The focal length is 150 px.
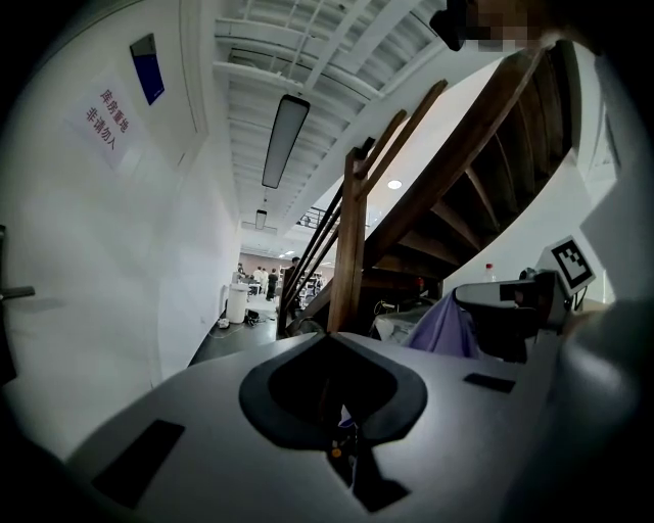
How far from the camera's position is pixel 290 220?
135.76 inches

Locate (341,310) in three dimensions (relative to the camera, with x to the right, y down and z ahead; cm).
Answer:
(11.7, 33.8, 99.0)

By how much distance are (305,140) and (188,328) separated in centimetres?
230.1

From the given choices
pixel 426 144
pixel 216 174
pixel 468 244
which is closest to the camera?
pixel 426 144

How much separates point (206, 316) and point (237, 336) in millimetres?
667

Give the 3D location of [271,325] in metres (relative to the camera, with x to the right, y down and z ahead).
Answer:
(-1.158, 1.460, 3.146)

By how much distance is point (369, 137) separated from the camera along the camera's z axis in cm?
104.7

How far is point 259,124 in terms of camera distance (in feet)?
3.832

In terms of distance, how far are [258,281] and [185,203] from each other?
488.4 cm

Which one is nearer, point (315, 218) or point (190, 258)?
point (190, 258)

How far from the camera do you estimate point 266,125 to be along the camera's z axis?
1.191m

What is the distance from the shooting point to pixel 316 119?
3.700ft

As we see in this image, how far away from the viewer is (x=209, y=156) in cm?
102.7

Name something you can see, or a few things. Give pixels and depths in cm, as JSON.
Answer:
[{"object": "cloth", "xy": [441, 325], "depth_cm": 14.9}]

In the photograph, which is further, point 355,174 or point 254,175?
point 254,175

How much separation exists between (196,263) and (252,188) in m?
1.664

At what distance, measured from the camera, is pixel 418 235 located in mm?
1003

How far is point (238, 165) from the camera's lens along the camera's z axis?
181.0cm
